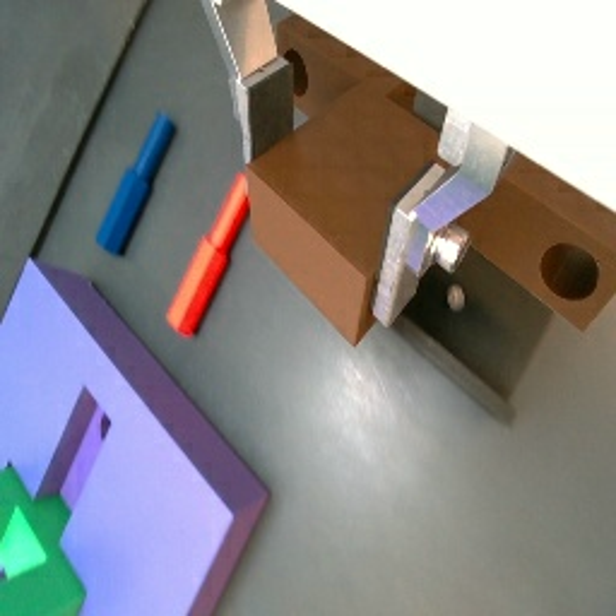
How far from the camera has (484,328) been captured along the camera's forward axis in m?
0.23

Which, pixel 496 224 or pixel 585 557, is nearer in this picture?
pixel 496 224

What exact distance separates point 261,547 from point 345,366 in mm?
112

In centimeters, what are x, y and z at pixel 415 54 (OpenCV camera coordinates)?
(2.2, -3.7, 7.2)

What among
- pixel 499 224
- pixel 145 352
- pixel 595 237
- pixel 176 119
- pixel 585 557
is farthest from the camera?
pixel 176 119

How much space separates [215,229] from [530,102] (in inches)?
9.67

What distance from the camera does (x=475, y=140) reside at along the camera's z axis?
95 mm

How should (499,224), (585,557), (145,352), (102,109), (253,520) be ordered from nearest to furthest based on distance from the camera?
(499,224) → (585,557) → (253,520) → (145,352) → (102,109)

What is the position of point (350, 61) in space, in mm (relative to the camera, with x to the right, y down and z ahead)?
(26, -100, 200)

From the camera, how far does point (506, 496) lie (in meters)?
0.22

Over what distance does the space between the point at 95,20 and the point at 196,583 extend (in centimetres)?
36.4

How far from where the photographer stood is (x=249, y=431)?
275mm

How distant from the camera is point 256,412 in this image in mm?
275

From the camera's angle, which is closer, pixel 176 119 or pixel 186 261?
pixel 186 261

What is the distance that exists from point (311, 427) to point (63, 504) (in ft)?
0.64

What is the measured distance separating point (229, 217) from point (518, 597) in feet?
0.84

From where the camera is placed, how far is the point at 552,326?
21.7cm

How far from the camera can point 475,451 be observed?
22.4 centimetres

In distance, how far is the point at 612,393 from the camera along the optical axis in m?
0.20

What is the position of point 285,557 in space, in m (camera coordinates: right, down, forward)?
(-0.011, 0.126, 0.256)

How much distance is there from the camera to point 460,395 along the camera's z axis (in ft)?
0.75

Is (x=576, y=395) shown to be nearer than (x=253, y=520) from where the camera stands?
Yes

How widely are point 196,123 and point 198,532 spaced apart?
0.24 metres
